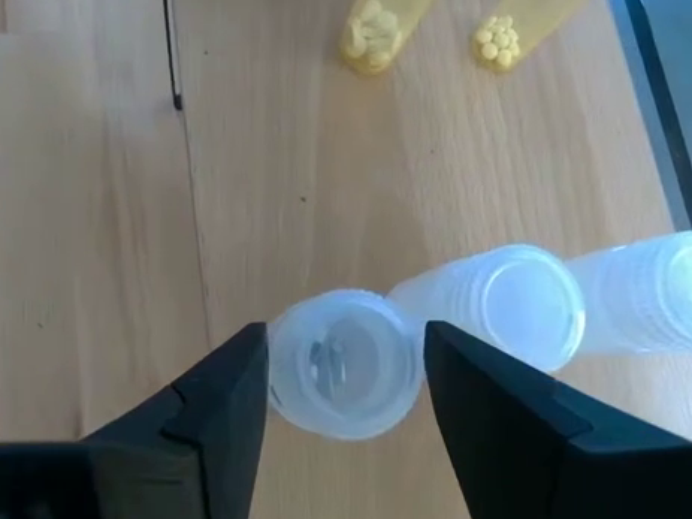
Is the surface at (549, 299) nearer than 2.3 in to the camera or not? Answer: No
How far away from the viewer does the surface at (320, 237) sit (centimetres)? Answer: 17.1 cm
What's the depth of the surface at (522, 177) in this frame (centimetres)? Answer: 20.0 cm
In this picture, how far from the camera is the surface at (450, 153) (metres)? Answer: 0.193 m
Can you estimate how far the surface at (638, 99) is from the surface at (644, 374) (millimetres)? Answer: 122 mm
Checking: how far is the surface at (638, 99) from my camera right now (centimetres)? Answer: 22.9 cm
